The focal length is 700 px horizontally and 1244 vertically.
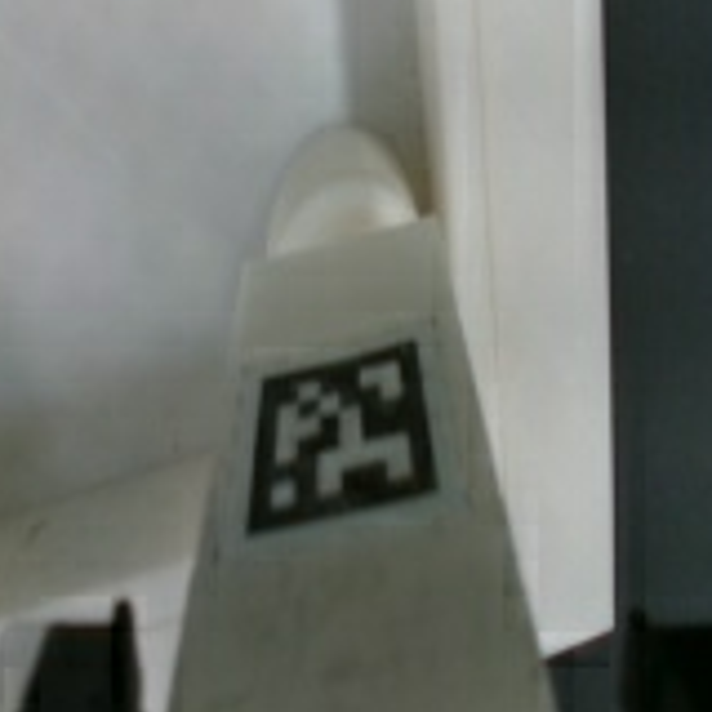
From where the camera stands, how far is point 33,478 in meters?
0.153

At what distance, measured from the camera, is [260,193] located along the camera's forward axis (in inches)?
5.70

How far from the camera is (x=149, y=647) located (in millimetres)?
136

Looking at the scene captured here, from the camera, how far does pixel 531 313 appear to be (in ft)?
0.420

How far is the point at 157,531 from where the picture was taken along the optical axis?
142 millimetres

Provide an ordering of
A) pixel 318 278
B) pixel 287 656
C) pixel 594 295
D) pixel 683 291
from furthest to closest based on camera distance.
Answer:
1. pixel 683 291
2. pixel 594 295
3. pixel 318 278
4. pixel 287 656

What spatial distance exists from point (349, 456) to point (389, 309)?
20 millimetres

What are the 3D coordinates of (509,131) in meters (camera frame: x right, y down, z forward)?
(0.026, -0.022, 0.121)

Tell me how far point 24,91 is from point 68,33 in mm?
11

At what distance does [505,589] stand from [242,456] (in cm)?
3.3

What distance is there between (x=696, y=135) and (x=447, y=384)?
3.75 inches

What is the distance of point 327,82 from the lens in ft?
0.464

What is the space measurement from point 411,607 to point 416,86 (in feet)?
0.280

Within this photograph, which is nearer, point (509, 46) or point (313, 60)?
point (509, 46)

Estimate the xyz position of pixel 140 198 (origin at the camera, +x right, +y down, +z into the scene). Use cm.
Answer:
(-4.4, -1.8, 14.3)

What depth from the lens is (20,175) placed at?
0.140 metres

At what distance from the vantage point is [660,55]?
0.149 metres

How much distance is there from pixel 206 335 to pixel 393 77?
50 millimetres

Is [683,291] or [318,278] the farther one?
[683,291]

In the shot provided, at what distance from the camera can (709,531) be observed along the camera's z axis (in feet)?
0.572

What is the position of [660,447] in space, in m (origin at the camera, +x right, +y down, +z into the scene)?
(0.071, 0.012, 0.168)

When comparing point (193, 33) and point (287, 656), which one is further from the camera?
point (193, 33)

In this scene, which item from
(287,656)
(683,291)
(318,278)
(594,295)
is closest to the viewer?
(287,656)
